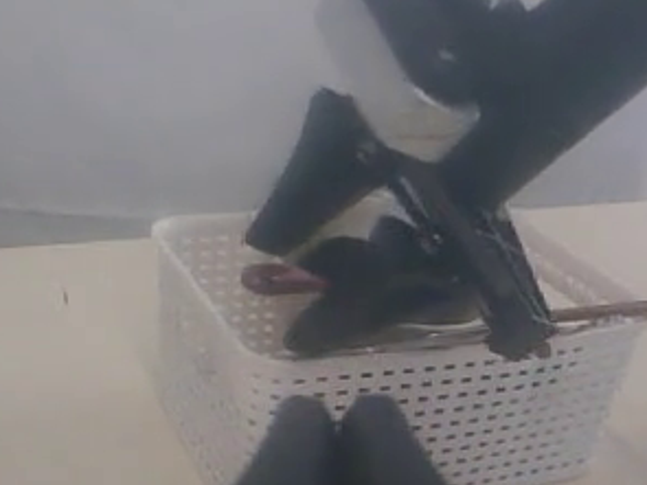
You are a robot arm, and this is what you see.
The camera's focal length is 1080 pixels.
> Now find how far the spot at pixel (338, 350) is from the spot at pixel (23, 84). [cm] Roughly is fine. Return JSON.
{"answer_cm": 48}
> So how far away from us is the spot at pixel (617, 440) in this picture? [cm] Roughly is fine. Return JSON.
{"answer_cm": 59}
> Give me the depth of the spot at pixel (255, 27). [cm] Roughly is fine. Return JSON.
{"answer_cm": 91}
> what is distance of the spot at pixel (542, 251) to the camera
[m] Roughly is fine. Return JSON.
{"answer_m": 0.62}
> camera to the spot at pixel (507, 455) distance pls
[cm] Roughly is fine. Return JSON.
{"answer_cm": 52}
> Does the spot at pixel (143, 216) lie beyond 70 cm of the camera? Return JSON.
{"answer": true}
